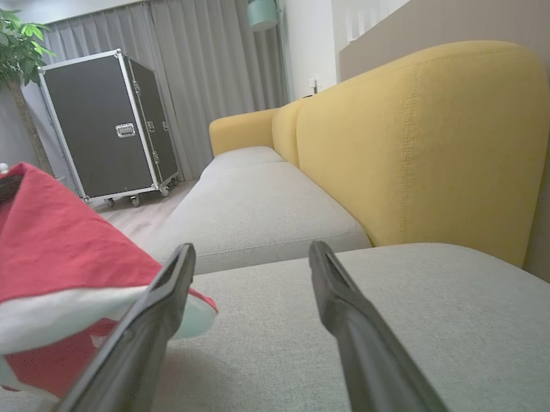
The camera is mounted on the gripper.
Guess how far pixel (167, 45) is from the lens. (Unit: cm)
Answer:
318.0
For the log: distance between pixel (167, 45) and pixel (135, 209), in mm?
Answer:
1969
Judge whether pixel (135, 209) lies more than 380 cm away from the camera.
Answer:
No
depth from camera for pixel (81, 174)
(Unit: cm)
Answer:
238.2
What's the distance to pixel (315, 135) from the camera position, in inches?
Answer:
45.6
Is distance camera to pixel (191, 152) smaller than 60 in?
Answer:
No
